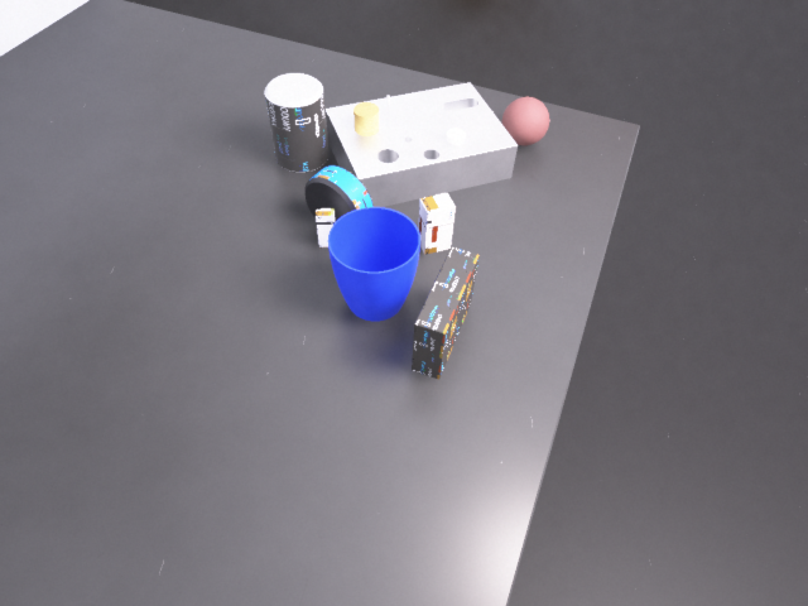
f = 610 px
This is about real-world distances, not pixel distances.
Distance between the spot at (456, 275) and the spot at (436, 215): 112 millimeters
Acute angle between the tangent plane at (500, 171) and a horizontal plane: 90°
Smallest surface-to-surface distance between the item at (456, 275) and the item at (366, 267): 26 millimeters
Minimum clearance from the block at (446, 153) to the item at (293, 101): 6 millimeters
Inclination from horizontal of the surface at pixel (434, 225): 90°
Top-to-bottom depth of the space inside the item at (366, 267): 95 millimeters
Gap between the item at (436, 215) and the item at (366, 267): 45 millimeters
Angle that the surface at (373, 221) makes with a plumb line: 3°
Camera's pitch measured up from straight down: 39°
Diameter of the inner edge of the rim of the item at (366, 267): 91 millimeters
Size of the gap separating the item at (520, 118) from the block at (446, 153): 18 millimeters
